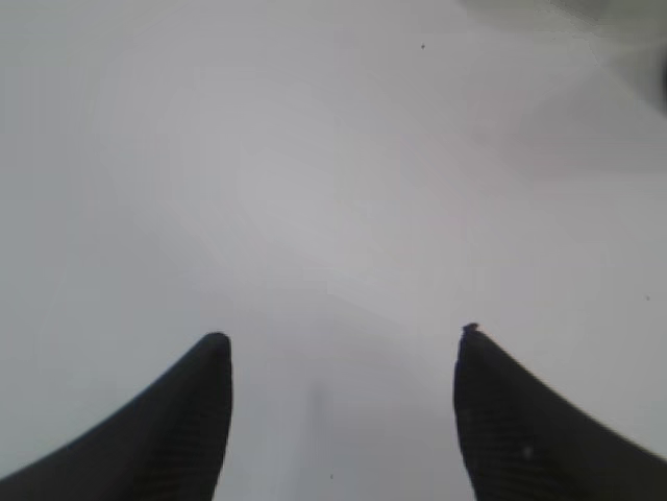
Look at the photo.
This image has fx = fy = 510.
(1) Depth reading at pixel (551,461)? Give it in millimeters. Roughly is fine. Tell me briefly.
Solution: 71 millimeters, roughly.
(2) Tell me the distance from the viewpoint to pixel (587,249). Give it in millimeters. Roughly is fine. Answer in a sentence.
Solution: Pixel (587,249) sits about 228 millimeters away.
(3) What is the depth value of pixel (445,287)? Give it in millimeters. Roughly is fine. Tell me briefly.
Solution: 227 millimeters, roughly.
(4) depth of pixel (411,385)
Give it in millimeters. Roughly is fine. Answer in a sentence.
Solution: The camera is 220 millimeters from pixel (411,385).
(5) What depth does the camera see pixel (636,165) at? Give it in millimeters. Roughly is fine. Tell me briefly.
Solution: 234 millimeters or so.
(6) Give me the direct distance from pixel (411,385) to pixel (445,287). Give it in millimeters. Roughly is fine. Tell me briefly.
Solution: ~45 millimeters
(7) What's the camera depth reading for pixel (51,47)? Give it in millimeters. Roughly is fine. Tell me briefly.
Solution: 257 millimeters from the camera.
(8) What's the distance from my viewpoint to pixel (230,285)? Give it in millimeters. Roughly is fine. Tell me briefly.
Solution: Depth: 230 millimeters.
